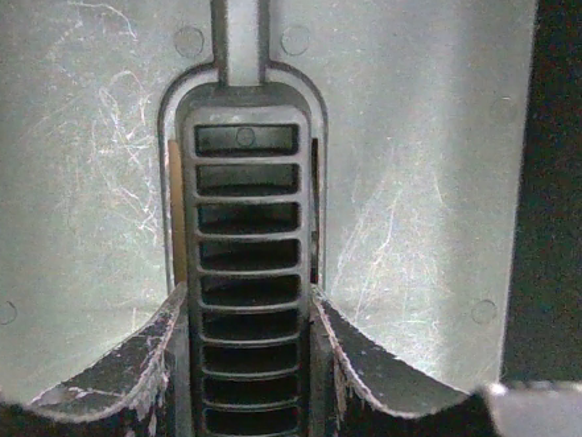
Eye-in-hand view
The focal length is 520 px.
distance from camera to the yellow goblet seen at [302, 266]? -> I don't see the yellow goblet anywhere in the frame.
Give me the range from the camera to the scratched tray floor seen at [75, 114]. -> Depth: 151 millimetres.
